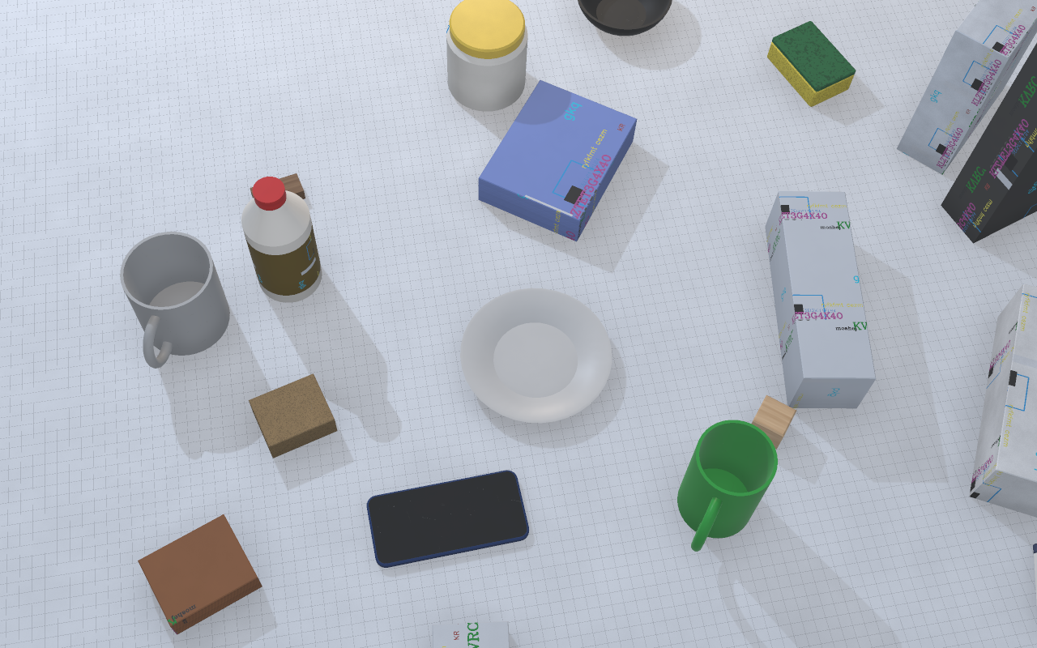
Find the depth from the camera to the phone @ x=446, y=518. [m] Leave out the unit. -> 1.15
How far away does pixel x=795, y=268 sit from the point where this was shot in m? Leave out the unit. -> 1.22
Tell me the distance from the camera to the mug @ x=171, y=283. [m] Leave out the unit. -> 1.26
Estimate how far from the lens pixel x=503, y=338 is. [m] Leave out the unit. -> 1.25
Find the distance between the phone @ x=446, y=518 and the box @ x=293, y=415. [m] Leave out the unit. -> 0.18
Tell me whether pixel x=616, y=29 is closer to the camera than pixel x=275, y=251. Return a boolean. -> False
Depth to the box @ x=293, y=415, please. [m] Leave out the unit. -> 1.17
